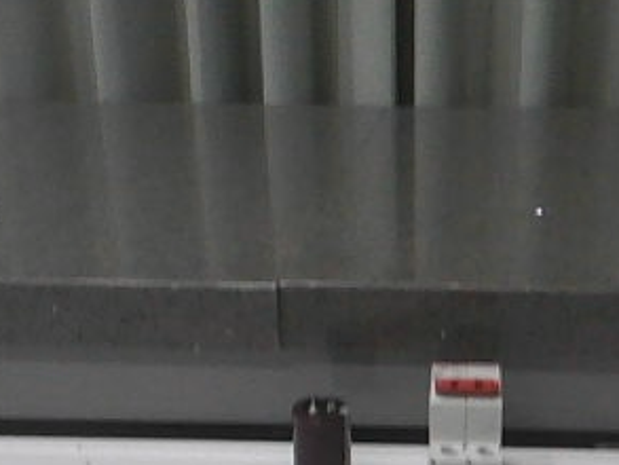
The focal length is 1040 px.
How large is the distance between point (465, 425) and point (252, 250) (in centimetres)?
19.8

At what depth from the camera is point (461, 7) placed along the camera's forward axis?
1148mm

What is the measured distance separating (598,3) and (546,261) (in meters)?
0.632

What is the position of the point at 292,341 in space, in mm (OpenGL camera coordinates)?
(-10, -61, -580)

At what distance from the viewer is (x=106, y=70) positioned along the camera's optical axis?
3.955 feet

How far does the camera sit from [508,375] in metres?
0.581

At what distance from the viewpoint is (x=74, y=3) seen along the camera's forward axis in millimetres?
1240

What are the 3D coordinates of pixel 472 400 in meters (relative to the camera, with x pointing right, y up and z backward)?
(0.077, -0.080, -0.488)

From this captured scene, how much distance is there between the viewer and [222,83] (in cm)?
120.9

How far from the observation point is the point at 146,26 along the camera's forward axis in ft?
3.992

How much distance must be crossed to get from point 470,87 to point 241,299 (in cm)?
67.1

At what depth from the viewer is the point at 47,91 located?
1267 millimetres

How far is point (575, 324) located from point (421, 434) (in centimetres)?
11.5

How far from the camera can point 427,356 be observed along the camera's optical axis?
571mm

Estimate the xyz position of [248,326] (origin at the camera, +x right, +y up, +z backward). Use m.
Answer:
(-0.034, -0.052, -0.579)

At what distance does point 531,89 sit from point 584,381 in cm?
62.7

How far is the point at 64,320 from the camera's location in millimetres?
593
